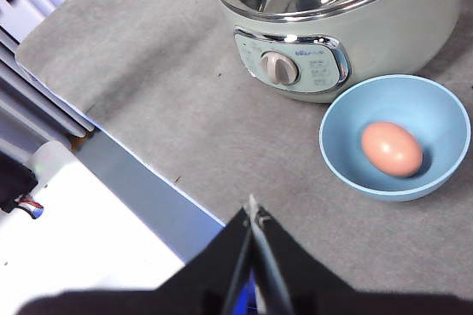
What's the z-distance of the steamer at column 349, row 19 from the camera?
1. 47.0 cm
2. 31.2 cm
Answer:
2.
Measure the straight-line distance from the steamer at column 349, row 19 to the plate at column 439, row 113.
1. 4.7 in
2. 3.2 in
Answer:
1.
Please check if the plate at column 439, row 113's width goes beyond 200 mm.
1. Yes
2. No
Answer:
2.
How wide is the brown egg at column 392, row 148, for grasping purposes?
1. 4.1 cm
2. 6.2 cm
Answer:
1.
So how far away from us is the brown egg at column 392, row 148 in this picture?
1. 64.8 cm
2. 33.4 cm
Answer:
2.
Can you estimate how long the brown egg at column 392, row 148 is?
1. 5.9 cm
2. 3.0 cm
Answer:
1.
